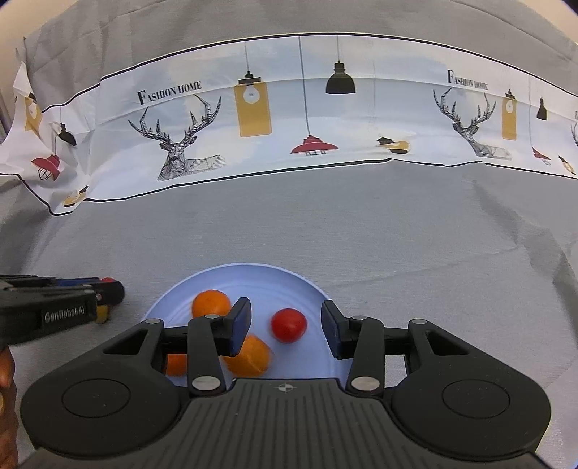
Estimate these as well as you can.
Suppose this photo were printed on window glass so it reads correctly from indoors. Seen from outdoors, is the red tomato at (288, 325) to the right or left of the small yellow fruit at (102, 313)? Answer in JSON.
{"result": "left"}

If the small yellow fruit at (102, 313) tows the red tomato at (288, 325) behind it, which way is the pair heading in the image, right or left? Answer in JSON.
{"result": "left"}

